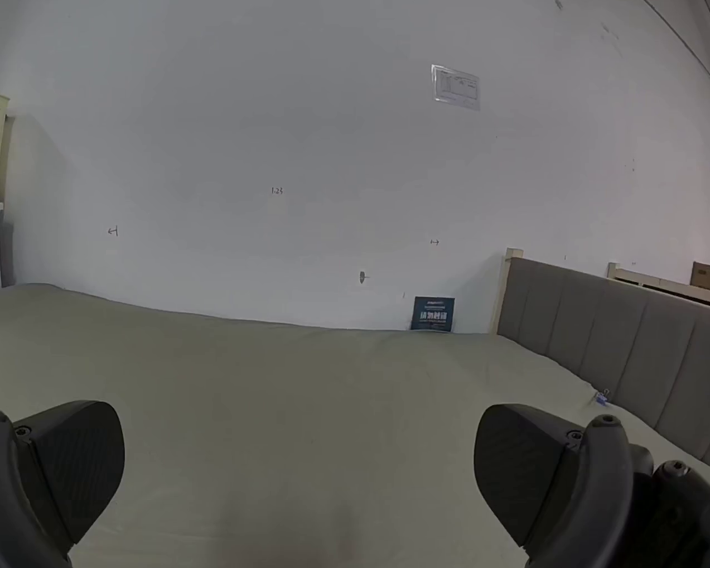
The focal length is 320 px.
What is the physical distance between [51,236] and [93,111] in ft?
1.864

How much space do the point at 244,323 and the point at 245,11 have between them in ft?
4.008

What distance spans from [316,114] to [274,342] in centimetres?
80.2

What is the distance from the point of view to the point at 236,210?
3.422 feet

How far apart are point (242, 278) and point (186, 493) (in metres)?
0.847

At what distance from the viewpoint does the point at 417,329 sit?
1255 millimetres

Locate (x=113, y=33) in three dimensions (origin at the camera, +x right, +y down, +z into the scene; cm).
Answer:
(-98.5, -105.3, 76.5)

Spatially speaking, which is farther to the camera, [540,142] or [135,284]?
[540,142]

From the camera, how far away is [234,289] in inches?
43.18

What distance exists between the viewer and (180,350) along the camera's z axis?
73.5 centimetres

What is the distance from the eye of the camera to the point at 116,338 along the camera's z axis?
2.279 feet

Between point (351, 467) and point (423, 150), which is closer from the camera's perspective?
point (351, 467)

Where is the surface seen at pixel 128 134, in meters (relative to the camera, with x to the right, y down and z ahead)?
(-0.850, -0.563, 0.896)

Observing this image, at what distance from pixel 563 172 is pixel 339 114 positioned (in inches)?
43.15

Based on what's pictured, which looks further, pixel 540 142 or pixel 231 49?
pixel 540 142

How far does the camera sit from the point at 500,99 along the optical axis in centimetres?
114.0

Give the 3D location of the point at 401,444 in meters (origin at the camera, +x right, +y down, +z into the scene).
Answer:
(0.092, 0.291, 0.534)

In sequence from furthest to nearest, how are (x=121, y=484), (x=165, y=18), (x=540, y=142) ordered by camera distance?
(x=540, y=142)
(x=165, y=18)
(x=121, y=484)

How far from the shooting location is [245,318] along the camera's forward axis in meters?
1.127

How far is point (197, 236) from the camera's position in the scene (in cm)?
103.3

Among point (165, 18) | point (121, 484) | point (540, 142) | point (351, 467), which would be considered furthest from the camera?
point (540, 142)

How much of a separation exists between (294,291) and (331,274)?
14.9 centimetres

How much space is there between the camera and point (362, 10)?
96.1 centimetres
